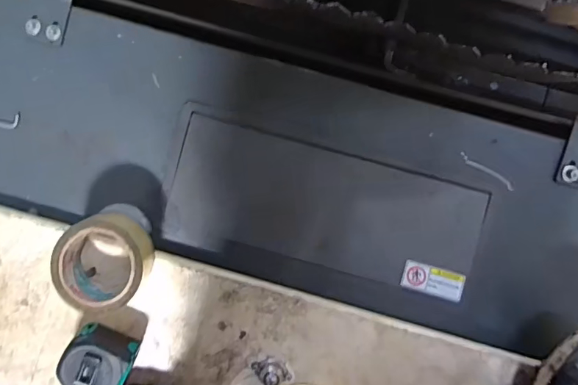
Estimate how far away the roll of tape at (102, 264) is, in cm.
50.1
